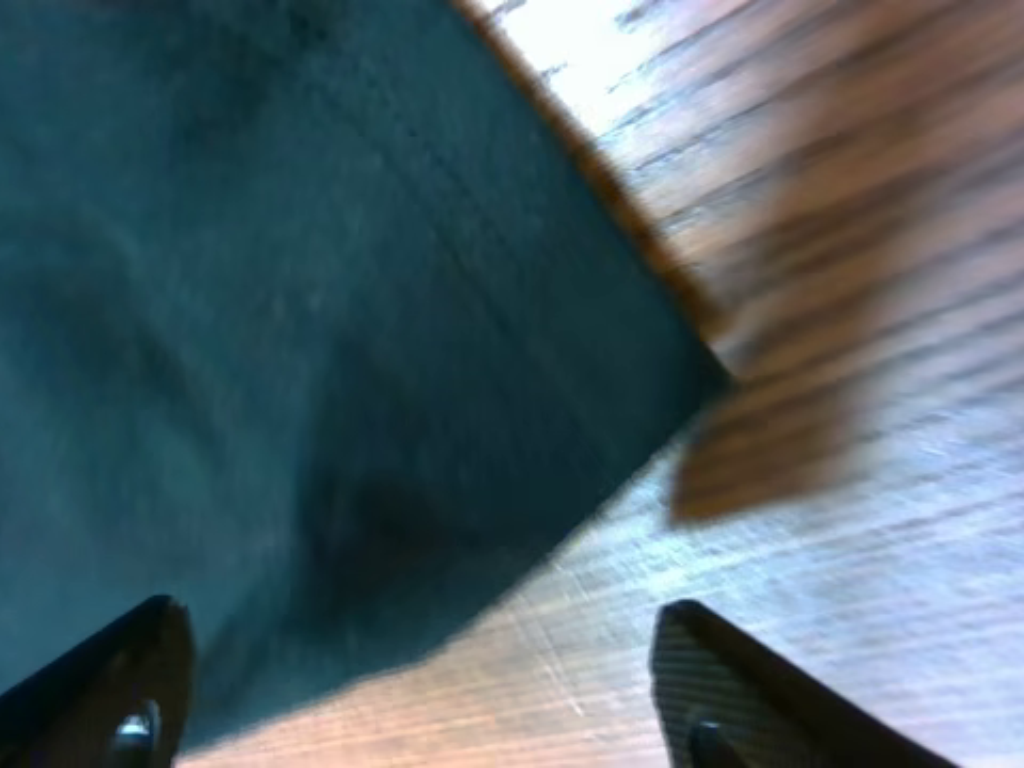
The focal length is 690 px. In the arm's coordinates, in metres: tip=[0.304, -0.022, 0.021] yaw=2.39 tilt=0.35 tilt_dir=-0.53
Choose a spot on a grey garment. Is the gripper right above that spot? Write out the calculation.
Grey garment: pixel (220, 338)
Spot straight below the gripper: (472, 518)
Error right in the picture ≈ -0.043 m
Error up in the picture ≈ 0.027 m
Picture right, in the arm's axes = (cos(yaw), sin(yaw)) = (cos(2.39), sin(2.39)) = (-0.731, 0.683)
Picture up, in the arm's axes = (-sin(yaw), cos(yaw)) = (-0.683, -0.731)
Move = error right · picture right + error up · picture up = -0.043 · (-0.731, 0.683) + 0.027 · (-0.683, -0.731) = (0.013, -0.049) m
Target = tip + move = (0.304, -0.022) + (0.013, -0.049) = (0.317, -0.071) m
Distance to move = √(0.013² + (-0.049)²) = 0.051 m
Lined up (within 0.02 m)? 0.051 ≥ 0.02, so no
